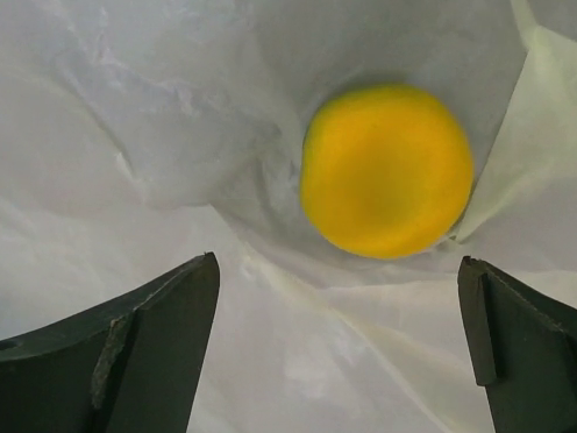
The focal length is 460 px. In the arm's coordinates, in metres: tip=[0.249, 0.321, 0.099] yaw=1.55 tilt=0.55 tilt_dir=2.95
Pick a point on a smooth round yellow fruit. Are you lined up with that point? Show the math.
Smooth round yellow fruit: at (386, 180)
Going straight down, the gripper lands at: (328, 210)
Error right in the picture ≈ 0.026 m
Error up in the picture ≈ 0.014 m
Picture right, in the arm's axes = (cos(yaw), sin(yaw)) = (cos(1.55), sin(1.55)) = (0.021, 1.000)
Picture up, in the arm's axes = (-sin(yaw), cos(yaw)) = (-1.000, 0.021)
Move = error right × picture right + error up × picture up = 0.026 × (0.021, 1.000) + 0.014 × (-1.000, 0.021) = (-0.013, 0.026) m
Goal = tip + move = (0.249, 0.321) + (-0.013, 0.026) = (0.236, 0.347) m
Distance to move = √((-0.013)² + 0.026²) = 0.029 m
Lined up (within 0.02 m)? 0.029 ≥ 0.02, so no
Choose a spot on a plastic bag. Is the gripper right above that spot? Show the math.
Plastic bag: at (154, 73)
Going straight down, the gripper lands at: (328, 210)
Error right in the picture ≈ -0.075 m
Error up in the picture ≈ 0.058 m
Picture right, in the arm's axes = (cos(yaw), sin(yaw)) = (cos(1.55), sin(1.55)) = (0.021, 1.000)
Picture up, in the arm's axes = (-sin(yaw), cos(yaw)) = (-1.000, 0.021)
Move = error right × picture right + error up × picture up = -0.075 × (0.021, 1.000) + 0.058 × (-1.000, 0.021) = (-0.060, -0.074) m
Goal = tip + move = (0.249, 0.321) + (-0.060, -0.074) = (0.189, 0.247) m
Distance to move = √((-0.060)² + (-0.074)²) = 0.095 m
Lined up (within 0.02 m)? 0.095 ≥ 0.02, so no
